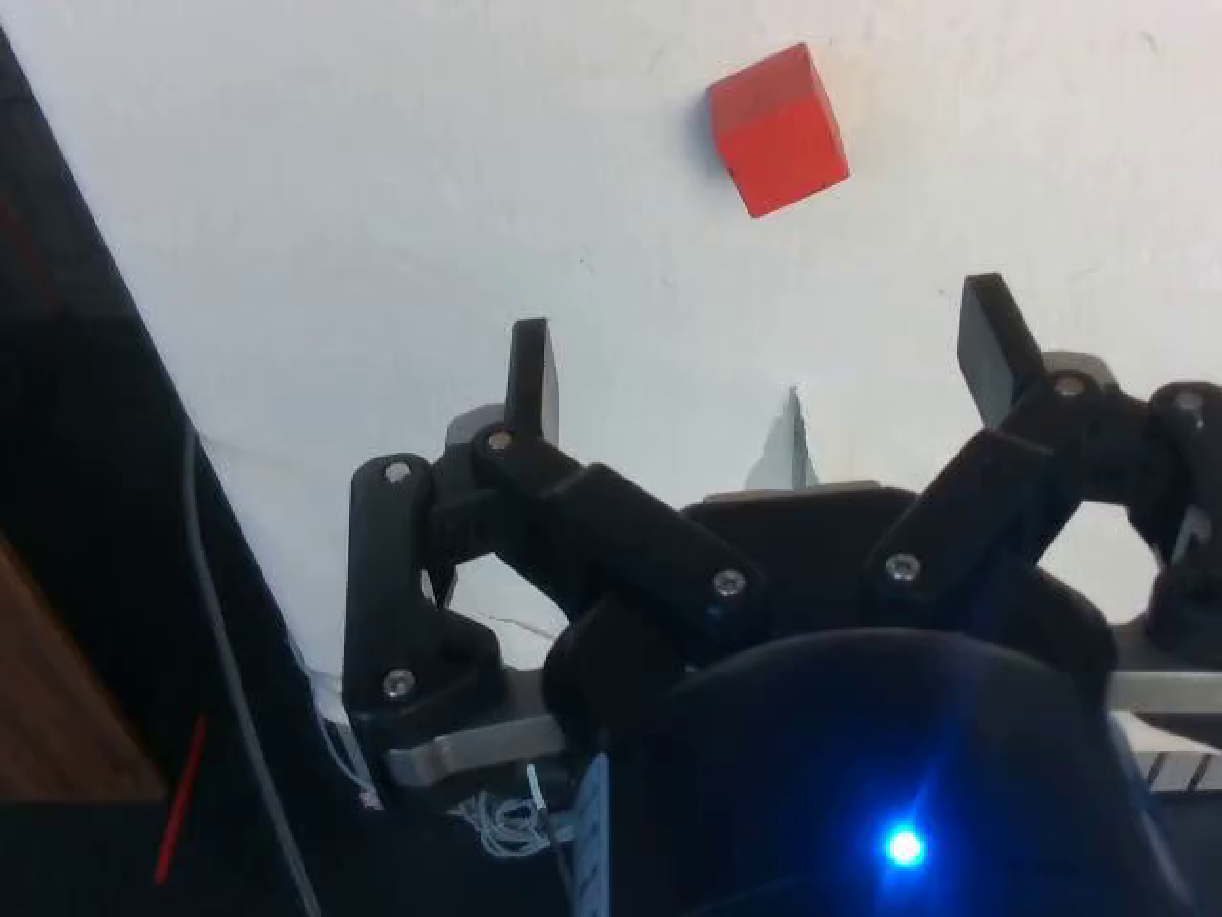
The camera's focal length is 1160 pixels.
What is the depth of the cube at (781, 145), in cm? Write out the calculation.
True size ≈ 6.9 cm
Opposite edges: (747, 67), (805, 200)
Apparent size = sqrt((805 - 747)^2 + (200 - 67)^2) = 145 px
Depth = focal length * true size / apparent size = 1160 * 6.9 / 145 = 55.2 cm
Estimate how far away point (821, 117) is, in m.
0.517
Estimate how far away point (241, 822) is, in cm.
113.7
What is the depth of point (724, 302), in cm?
65.5
